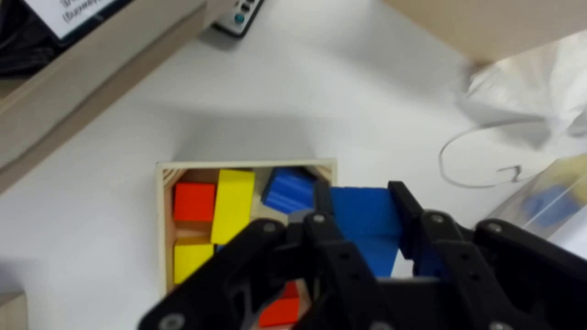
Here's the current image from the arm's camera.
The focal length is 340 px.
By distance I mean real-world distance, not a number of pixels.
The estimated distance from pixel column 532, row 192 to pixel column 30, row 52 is 46.9 centimeters.
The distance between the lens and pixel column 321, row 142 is 31.9 centimeters.
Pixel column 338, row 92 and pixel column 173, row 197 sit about 17.6 centimeters from each other.
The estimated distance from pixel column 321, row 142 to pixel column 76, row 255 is 23.0 centimeters.
